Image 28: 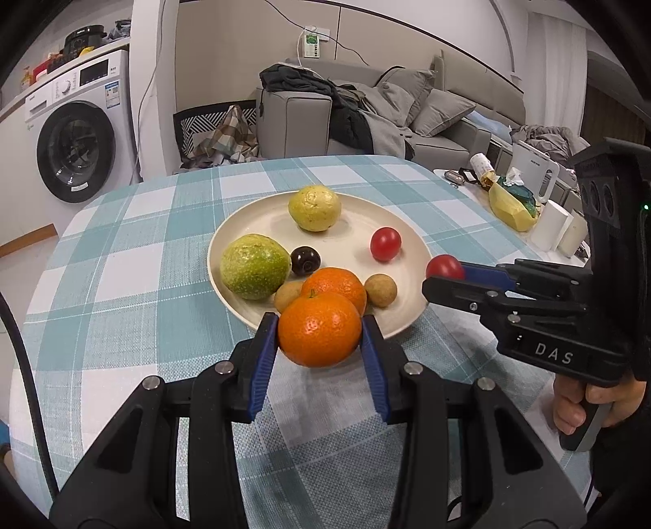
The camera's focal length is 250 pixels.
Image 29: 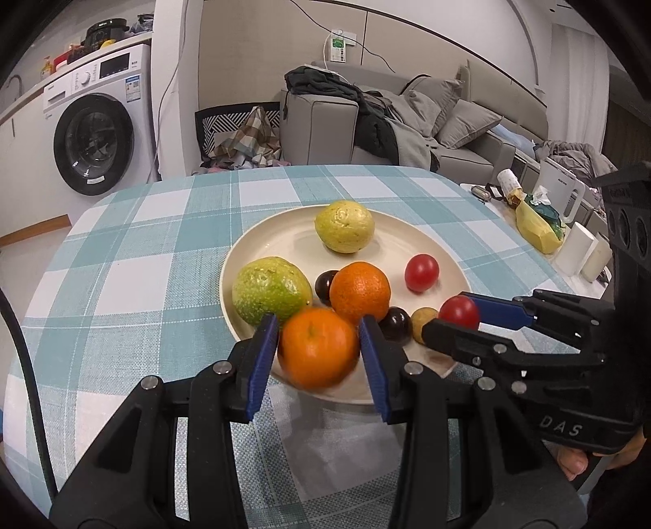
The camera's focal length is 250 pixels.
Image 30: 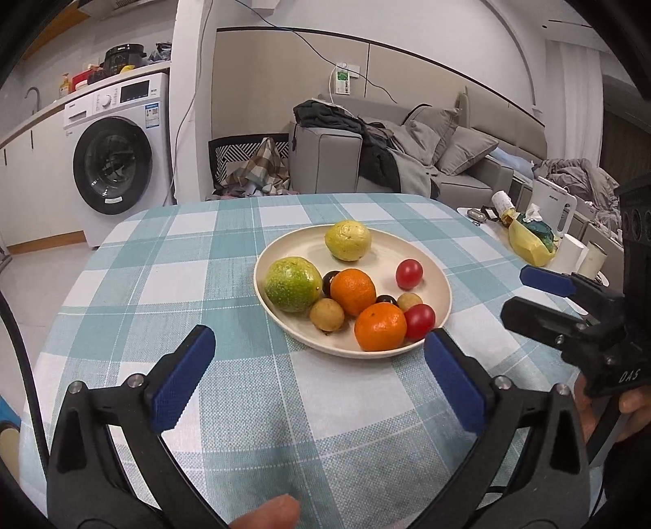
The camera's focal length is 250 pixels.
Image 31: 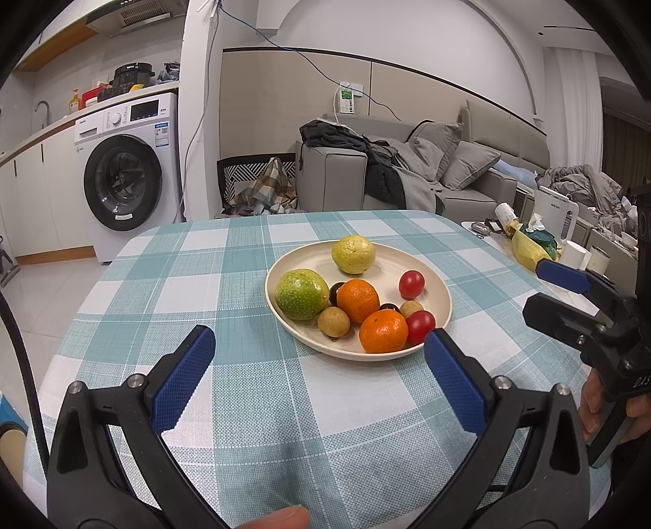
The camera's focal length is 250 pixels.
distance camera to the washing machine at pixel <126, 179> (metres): 1.042
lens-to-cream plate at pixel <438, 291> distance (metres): 0.259
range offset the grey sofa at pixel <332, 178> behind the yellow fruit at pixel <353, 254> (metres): 0.694
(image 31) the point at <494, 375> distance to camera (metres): 0.171
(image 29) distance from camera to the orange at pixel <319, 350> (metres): 0.106
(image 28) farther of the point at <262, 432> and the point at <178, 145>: point at <178, 145>
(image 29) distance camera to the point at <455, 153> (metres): 1.148
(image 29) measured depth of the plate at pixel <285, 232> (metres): 0.238
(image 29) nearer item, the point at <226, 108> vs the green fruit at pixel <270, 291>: green fruit at pixel <270, 291>
